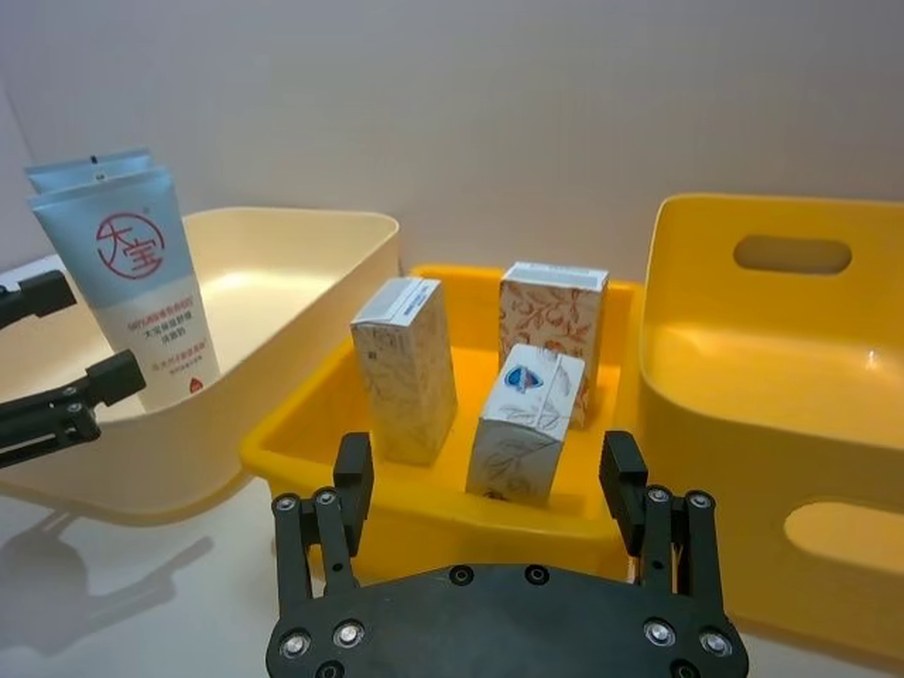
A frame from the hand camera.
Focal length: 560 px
The grey-patterned carton seen at (523, 427) length?
about 71 mm
What's the grey-patterned carton seen at (523, 427)'s width?
about 33 mm
